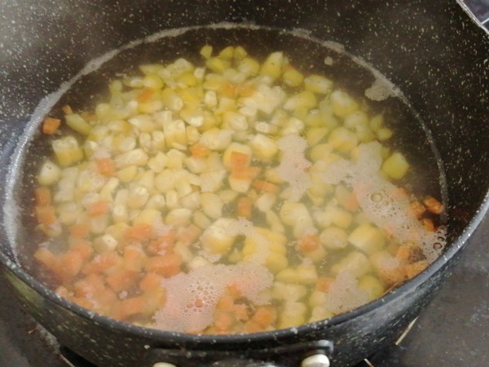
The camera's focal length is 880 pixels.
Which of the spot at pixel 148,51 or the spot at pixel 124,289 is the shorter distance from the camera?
spot at pixel 124,289

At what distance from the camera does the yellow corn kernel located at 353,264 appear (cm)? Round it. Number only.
32

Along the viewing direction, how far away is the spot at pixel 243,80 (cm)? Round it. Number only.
38

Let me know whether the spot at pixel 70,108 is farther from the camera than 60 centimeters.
no

